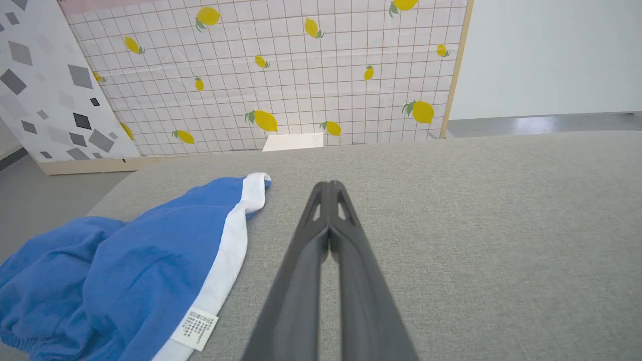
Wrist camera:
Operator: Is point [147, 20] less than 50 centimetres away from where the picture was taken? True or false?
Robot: false
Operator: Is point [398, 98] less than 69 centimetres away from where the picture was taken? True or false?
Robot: false
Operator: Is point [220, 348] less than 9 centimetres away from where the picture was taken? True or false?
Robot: false
